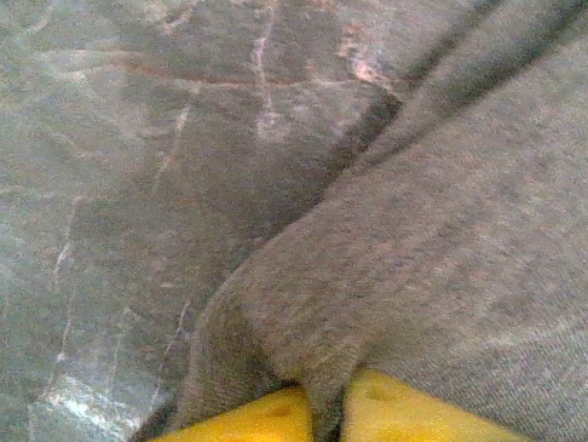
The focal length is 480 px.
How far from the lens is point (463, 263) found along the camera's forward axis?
0.09 m

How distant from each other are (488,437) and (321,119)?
2.21 inches

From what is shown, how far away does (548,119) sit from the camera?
0.08 m

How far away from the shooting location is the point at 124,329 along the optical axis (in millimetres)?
90

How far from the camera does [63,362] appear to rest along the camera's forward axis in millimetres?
90

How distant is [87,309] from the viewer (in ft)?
0.29

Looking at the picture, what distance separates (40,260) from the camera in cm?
8.4

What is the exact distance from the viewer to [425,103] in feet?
0.27

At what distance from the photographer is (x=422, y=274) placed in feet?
0.28

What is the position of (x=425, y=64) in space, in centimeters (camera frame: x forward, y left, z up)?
(8.3, -2.3, 2.8)

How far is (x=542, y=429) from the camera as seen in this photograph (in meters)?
0.10

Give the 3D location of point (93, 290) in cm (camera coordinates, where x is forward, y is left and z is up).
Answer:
(8.7, 3.6, -1.2)

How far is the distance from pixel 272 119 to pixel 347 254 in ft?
0.09

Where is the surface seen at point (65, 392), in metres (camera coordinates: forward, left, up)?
(0.091, 0.043, -0.032)

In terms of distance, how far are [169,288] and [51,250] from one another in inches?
0.82

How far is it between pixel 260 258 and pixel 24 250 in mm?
40

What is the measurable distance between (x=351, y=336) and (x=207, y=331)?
0.03m

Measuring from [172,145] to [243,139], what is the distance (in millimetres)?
12
